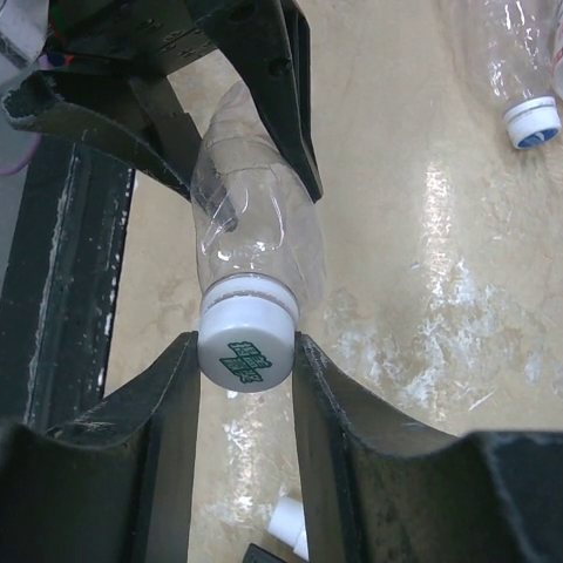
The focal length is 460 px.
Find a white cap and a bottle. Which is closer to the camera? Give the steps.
White cap: at (533, 122), depth ≈ 30.3 cm
Bottle: at (259, 246), depth ≈ 15.1 cm
Compare the depths: 15.1 < 30.3
Answer: bottle
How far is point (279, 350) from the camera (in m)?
0.132
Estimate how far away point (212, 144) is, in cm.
18.6
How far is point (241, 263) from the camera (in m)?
0.148
